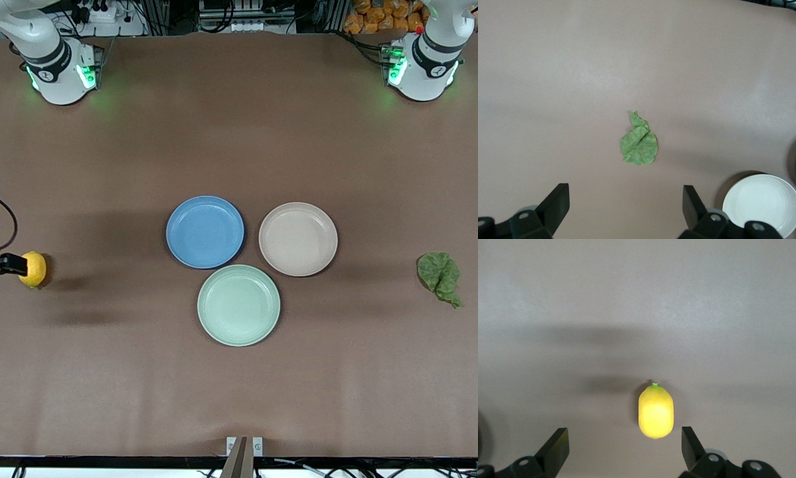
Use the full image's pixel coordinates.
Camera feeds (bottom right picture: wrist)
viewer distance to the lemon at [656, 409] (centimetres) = 28.0
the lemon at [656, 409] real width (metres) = 0.054
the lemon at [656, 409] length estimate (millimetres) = 88
